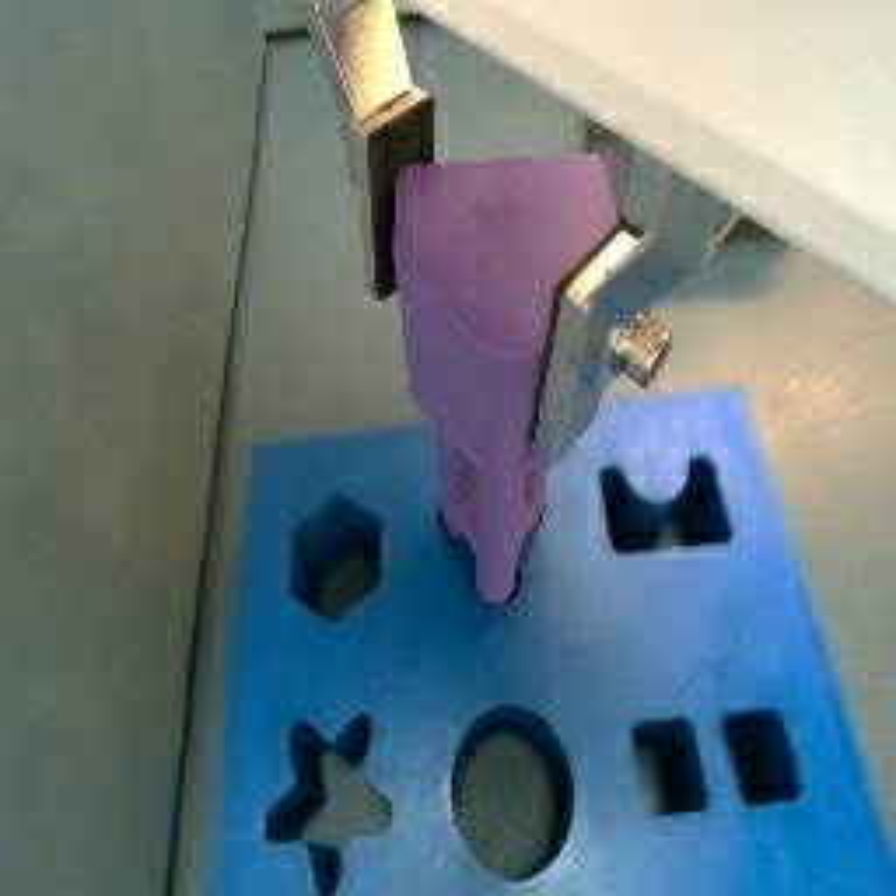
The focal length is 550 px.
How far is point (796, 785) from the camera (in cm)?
19.1
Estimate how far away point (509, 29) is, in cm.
7.6
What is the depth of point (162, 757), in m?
0.243
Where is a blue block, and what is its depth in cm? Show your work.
Position in the image: (705, 656)
Edges: (232, 642), (820, 642)
Size in pixels = 820 - 232 = 588 px
True size ≈ 23.0 cm
Depth = focal length × true size / size in pixels = 550 × 23.0 / 588 = 21.5 cm
